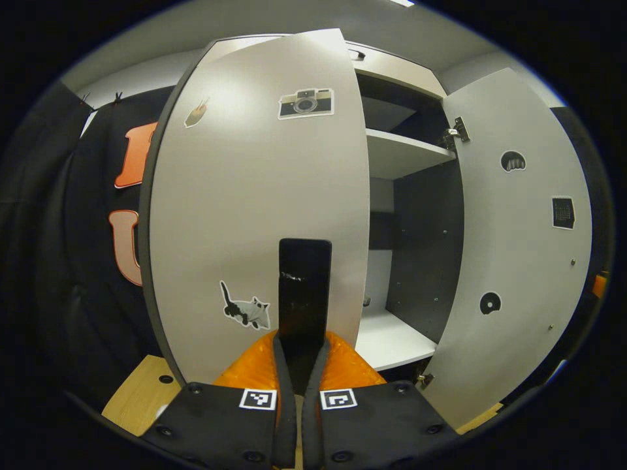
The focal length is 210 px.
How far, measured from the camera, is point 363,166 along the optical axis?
0.15 m

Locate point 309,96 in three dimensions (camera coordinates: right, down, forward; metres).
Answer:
(0.000, -0.142, 0.150)

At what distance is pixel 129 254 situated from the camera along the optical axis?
1.758 feet

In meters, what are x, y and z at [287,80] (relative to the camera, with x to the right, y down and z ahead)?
(-0.021, -0.174, 0.152)

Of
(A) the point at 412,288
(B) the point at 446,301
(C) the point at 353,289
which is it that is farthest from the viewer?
(A) the point at 412,288

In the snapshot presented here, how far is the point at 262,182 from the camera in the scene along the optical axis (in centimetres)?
16.3

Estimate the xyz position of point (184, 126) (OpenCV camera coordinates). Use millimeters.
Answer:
(-147, -146, 179)

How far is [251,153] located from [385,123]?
1.693 ft

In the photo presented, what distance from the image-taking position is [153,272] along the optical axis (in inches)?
7.64

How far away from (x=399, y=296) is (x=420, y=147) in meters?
0.41

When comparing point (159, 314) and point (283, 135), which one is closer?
point (283, 135)

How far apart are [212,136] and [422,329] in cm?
53.7

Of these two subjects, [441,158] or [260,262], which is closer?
[260,262]

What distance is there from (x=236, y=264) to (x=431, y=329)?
1.371 ft

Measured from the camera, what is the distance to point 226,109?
167mm

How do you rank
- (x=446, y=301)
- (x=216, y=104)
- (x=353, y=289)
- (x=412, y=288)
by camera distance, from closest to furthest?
(x=353, y=289) < (x=216, y=104) < (x=446, y=301) < (x=412, y=288)

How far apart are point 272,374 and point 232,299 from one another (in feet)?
0.38

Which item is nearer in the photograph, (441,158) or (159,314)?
(159,314)

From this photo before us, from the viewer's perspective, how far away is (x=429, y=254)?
41.0cm

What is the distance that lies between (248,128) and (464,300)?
425 millimetres

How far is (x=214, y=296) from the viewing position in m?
0.18

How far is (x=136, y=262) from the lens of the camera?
0.55m

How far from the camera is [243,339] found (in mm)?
181
